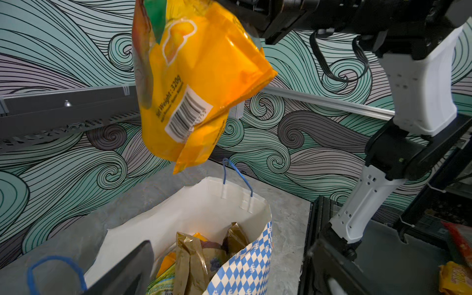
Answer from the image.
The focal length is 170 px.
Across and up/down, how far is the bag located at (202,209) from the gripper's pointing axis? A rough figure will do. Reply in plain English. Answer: The in-plane displacement from the gripper axis to the bag located at (202,209) amounts to 76 millimetres to the left and 241 millimetres down.
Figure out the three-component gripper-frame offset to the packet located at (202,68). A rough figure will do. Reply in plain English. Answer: The gripper-frame move from the fingertips to the packet located at (202,68) is 18 millimetres to the left, 85 millimetres up and 56 millimetres forward.
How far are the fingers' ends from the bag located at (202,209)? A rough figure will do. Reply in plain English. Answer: The gap between the jaw tips and the bag located at (202,209) is about 372 millimetres.
